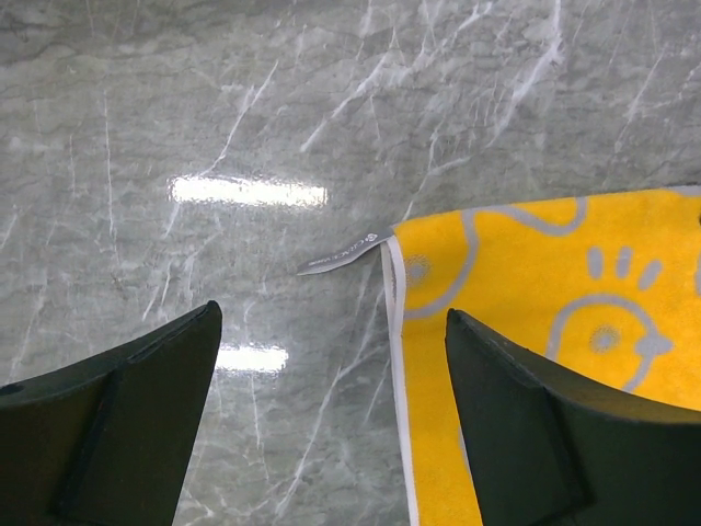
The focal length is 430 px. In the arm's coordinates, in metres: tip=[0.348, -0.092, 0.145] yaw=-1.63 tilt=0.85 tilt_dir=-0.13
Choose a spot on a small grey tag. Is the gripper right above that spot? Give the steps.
Small grey tag: pixel (324, 263)
Spot straight below the gripper: (326, 286)
Error right in the picture ≈ -0.002 m
Error up in the picture ≈ 0.015 m
Picture right, in the arm's axes = (cos(yaw), sin(yaw)) = (cos(-1.63), sin(-1.63)) = (-0.059, -0.998)
Picture up, in the arm's axes = (-sin(yaw), cos(yaw)) = (0.998, -0.059)
Move = error right × picture right + error up × picture up = -0.002 × (-0.059, -0.998) + 0.015 × (0.998, -0.059) = (0.015, 0.001) m
New position = tip + move = (0.348, -0.092) + (0.015, 0.001) = (0.363, -0.091) m
Distance to move = √(0.015² + 0.001²) = 0.015 m
Lined up (within 0.02 m)? 0.015 < 0.02, so yes
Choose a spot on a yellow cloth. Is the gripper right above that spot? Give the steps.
Yellow cloth: pixel (587, 279)
Spot straight below the gripper: (326, 286)
Error right in the picture ≈ 0.171 m
Error up in the picture ≈ 0.005 m
Picture right, in the arm's axes = (cos(yaw), sin(yaw)) = (cos(-1.63), sin(-1.63)) = (-0.059, -0.998)
Picture up, in the arm's axes = (-sin(yaw), cos(yaw)) = (0.998, -0.059)
Move = error right × picture right + error up × picture up = 0.171 × (-0.059, -0.998) + 0.005 × (0.998, -0.059) = (-0.005, -0.171) m
New position = tip + move = (0.348, -0.092) + (-0.005, -0.171) = (0.343, -0.263) m
Distance to move = √((-0.005)² + (-0.171)²) = 0.171 m
Lined up (within 0.02 m)? 0.171 ≥ 0.02, so no
